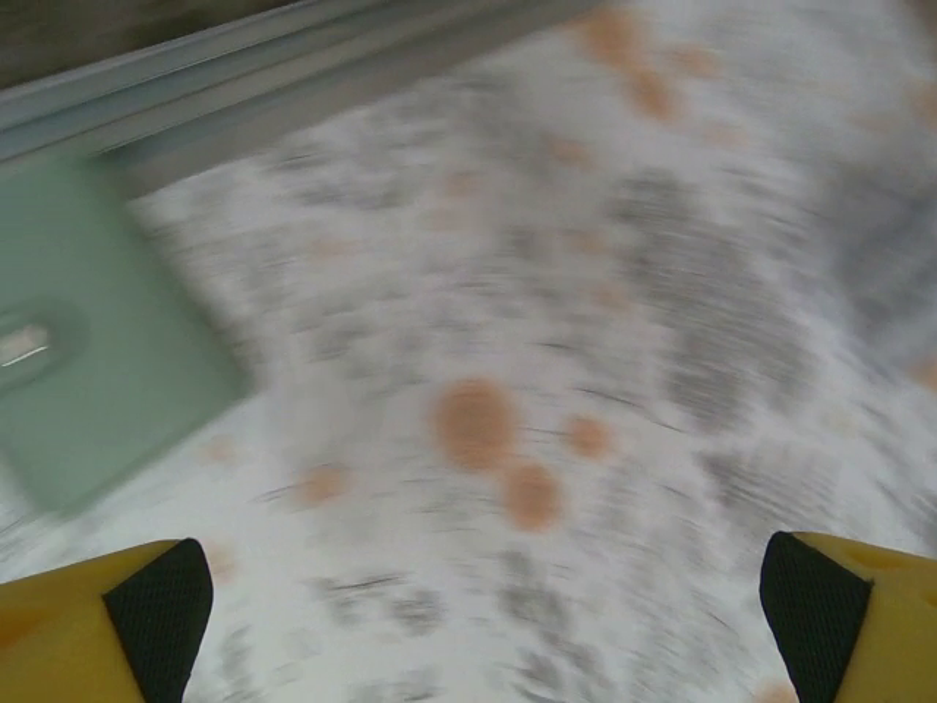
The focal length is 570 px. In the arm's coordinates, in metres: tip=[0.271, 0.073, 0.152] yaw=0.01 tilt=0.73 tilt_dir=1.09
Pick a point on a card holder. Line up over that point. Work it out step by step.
Card holder: pixel (103, 366)
Going straight down, the gripper lands at: (344, 500)
Error right in the image ≈ -0.082 m
Error up in the image ≈ 0.047 m
Image right, in the arm's axes = (cos(yaw), sin(yaw)) = (cos(0.01), sin(0.01)) = (1.000, 0.010)
Image up, in the arm's axes = (-sin(yaw), cos(yaw)) = (-0.010, 1.000)
Move = error right × image right + error up × image up = -0.082 × (1.000, 0.010) + 0.047 × (-0.010, 1.000) = (-0.082, 0.046) m
Goal = tip + move = (0.271, 0.073) + (-0.082, 0.046) = (0.189, 0.119) m
Distance to move = √((-0.082)² + 0.046²) = 0.094 m
Already lined up (within 0.02 m)? 0.094 ≥ 0.02, so no
